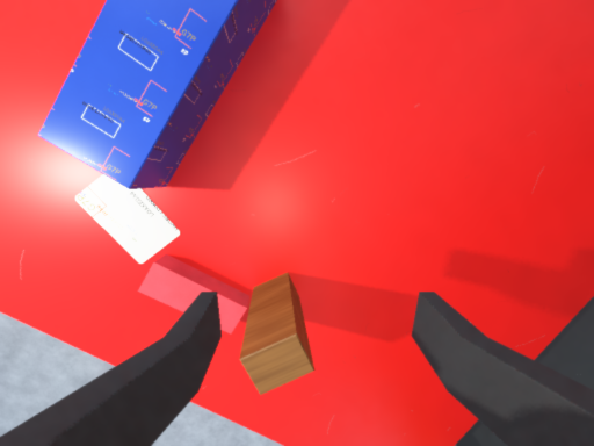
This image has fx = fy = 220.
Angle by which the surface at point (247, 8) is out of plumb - 0 deg
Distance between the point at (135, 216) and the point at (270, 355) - 18.6 centimeters
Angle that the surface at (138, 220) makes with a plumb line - 90 deg
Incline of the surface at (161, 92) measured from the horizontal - 0 deg
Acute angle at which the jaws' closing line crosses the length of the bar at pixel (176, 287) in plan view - 32 deg
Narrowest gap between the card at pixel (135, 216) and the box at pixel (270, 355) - 9.5 centimeters
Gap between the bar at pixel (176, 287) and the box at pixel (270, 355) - 0.8 centimeters
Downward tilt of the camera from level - 78 deg
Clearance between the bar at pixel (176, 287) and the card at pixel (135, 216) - 0.7 centimeters
